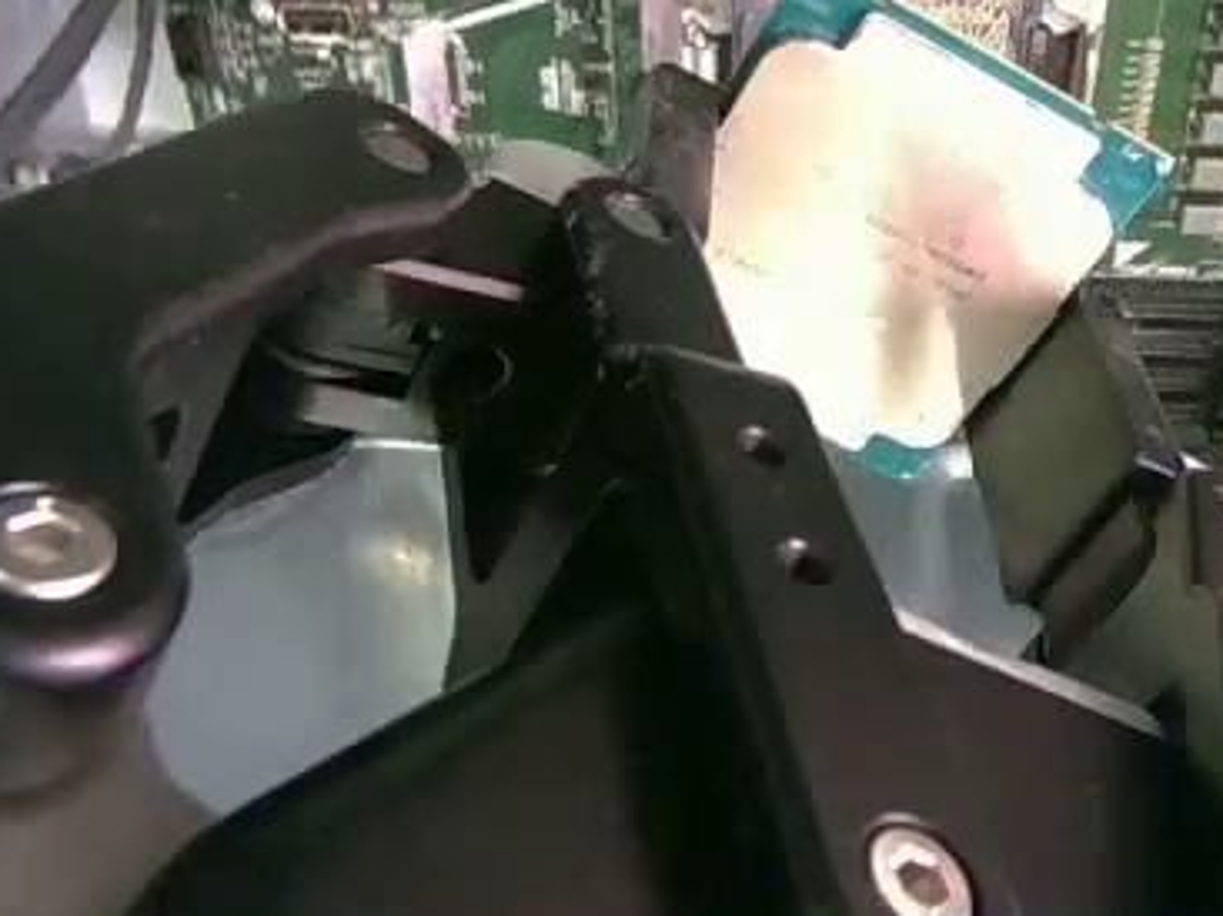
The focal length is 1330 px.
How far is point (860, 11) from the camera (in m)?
0.134
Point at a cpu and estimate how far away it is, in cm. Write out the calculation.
Position in the image: (903, 235)
Edges: (717, 133), (1047, 324)
Size in pixels = √((1047 − 717)² + (324 − 133)²) = 381 px
True size ≈ 4.4 cm
Distance = focal length × true size ÷ size in pixels = 1330 × 4.4 ÷ 381 = 15.4 cm
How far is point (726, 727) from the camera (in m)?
0.068
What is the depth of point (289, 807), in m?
0.060
